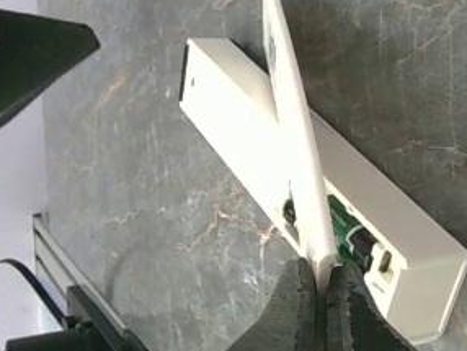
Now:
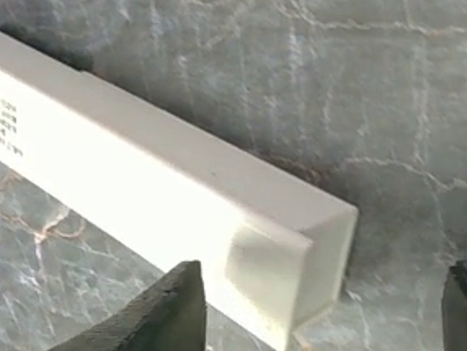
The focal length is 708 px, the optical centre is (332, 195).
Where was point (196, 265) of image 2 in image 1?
moved
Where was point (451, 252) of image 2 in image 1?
out of view
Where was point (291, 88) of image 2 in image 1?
out of view
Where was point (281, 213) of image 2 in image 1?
moved
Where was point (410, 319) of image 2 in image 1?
out of view
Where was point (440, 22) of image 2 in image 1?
out of view
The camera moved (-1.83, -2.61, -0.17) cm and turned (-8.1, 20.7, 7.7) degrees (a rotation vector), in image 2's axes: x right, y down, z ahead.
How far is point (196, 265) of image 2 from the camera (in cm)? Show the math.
Same point in image 1: it moved, so can't triangulate
Estimated depth ≈ 14.1 cm
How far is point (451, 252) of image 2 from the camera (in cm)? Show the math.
Same point in image 1: out of view, so can't triangulate
Estimated depth ≈ 15.2 cm
